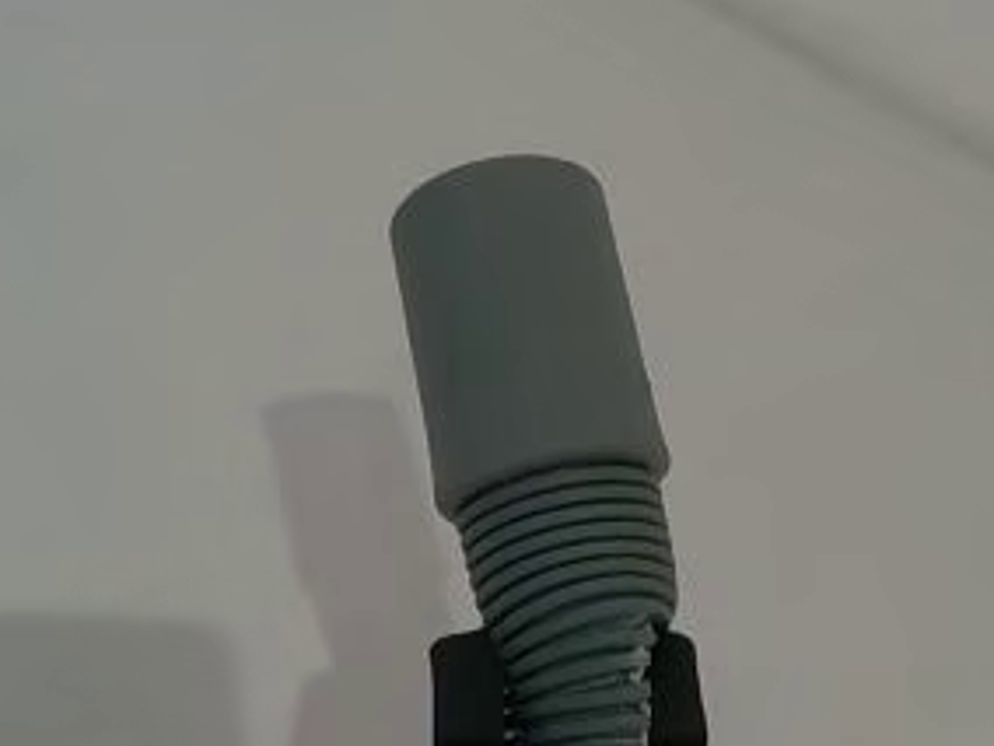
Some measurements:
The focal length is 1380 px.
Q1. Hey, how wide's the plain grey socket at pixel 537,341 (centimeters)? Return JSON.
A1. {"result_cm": 2.9}

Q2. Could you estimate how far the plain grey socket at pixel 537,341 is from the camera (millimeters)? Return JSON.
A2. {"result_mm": 173}

